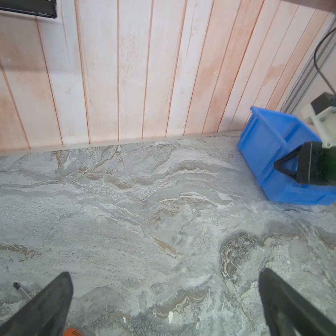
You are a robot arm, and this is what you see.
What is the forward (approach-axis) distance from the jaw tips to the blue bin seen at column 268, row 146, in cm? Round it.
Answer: It's 36cm.
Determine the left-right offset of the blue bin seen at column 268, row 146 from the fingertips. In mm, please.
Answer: Probably 245mm right.
